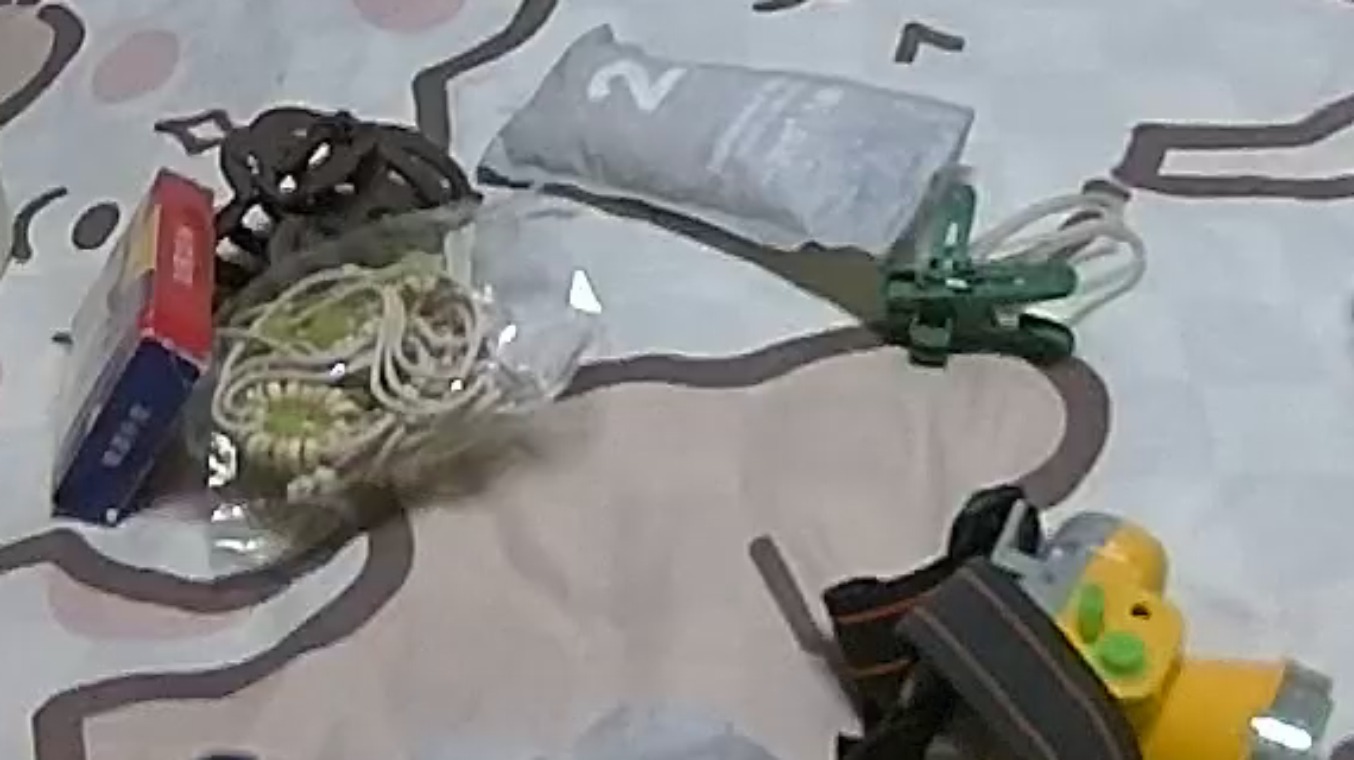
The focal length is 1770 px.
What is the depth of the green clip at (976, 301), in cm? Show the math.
True size ≈ 5.0 cm
Endpoints: (909, 246), (1052, 363)
Apparent size = √((1052 - 909)² + (363 - 246)²) = 185 px
Distance from the camera = focal length × true size / apparent size = 1770 × 5.0 / 185 = 47.8 cm
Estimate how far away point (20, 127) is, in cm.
56.5
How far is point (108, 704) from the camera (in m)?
0.375
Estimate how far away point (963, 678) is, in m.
0.326
